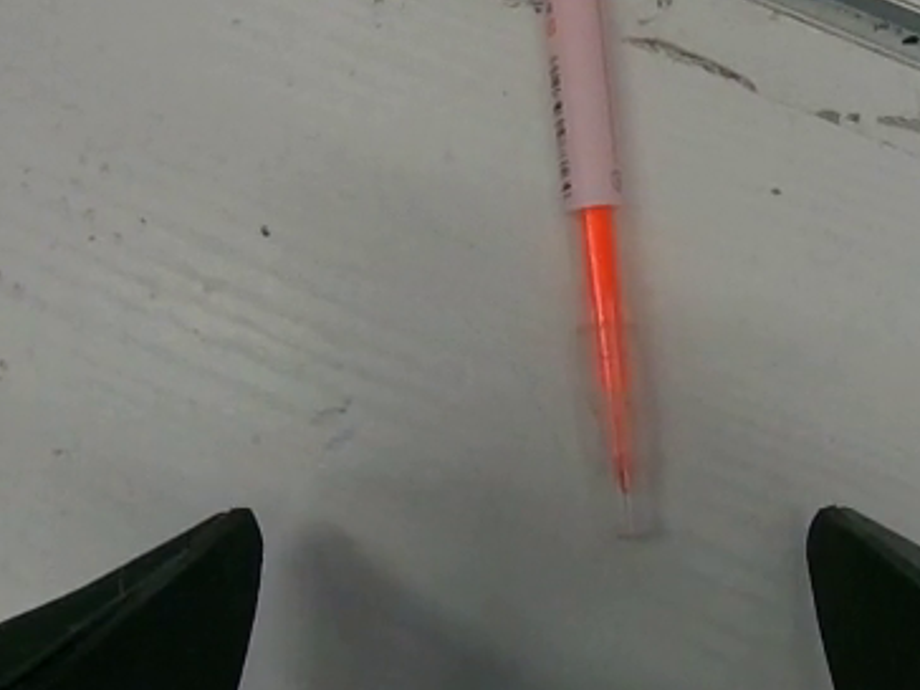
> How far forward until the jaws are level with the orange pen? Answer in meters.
Looks like 0.060 metres.
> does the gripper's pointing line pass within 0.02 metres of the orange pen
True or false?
false
